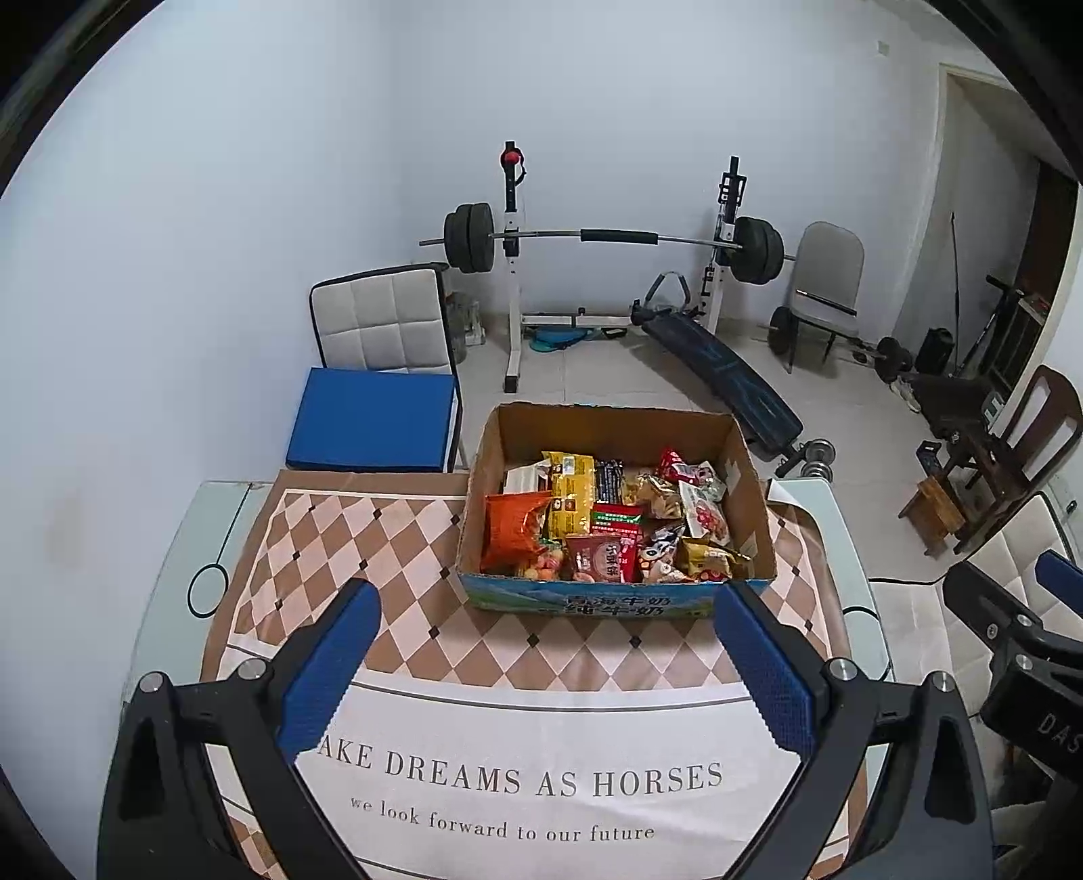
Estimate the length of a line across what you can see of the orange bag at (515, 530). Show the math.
Real size ≈ 8.4 cm
Opposite edges: (512, 565), (519, 493)
Size in pixels = sqrt((519 - 512)^2 + (565 - 493)^2) = 72 px
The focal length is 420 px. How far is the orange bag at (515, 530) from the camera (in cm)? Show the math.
Distance = focal length * real size / size in pixels = 420 * 8.4 / 72 = 49.0 cm
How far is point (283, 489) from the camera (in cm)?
60.4
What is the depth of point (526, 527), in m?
0.463
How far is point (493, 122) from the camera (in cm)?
141.8
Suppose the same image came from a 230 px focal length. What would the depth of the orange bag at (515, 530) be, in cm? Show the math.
Distance = focal length * real size / size in pixels = 230 * 8.4 / 72 = 26.8 cm
